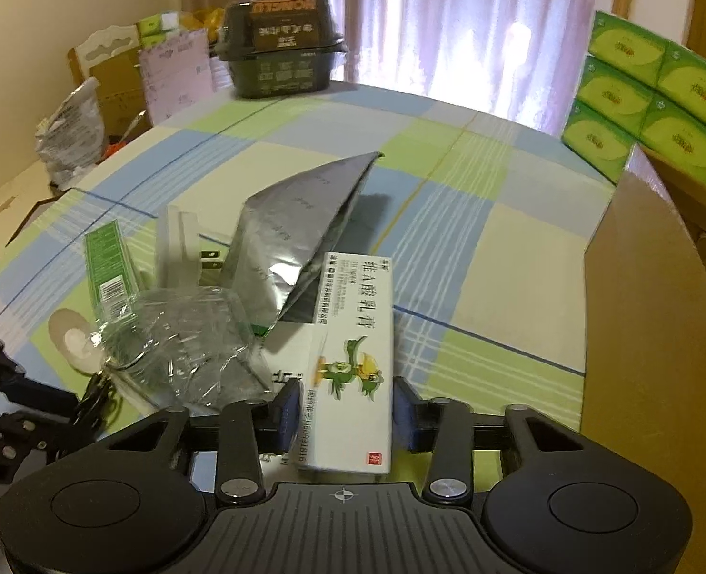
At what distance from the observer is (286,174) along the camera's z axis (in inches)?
14.24

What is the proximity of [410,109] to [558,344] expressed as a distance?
426 mm

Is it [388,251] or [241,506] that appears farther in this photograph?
[388,251]

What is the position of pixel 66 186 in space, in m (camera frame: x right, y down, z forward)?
(-0.842, -0.309, 0.769)

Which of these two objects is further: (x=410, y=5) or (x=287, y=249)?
(x=410, y=5)

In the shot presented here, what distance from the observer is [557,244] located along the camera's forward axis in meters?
0.307

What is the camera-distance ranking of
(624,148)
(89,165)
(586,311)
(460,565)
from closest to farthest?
(460,565) → (586,311) → (624,148) → (89,165)

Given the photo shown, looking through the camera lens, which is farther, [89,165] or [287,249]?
[89,165]

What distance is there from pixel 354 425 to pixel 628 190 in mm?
262

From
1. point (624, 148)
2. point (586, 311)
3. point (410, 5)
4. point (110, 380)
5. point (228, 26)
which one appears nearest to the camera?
point (110, 380)

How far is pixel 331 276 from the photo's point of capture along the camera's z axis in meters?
0.195

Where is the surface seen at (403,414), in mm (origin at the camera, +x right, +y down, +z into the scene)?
(16, 40, 107)

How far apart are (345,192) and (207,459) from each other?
0.636 feet

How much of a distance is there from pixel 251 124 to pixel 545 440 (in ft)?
1.645

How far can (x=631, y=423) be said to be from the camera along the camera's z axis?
0.126m

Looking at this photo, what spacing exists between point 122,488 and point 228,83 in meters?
1.618

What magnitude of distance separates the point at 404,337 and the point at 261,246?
10.9 centimetres

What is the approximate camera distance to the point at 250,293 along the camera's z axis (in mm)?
206

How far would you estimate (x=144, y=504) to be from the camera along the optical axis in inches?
1.70

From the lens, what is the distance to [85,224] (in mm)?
307

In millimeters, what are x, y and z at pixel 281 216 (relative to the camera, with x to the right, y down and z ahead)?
(-47, -47, 229)

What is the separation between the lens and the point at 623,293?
0.185 metres

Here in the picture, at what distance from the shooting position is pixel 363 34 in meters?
1.172
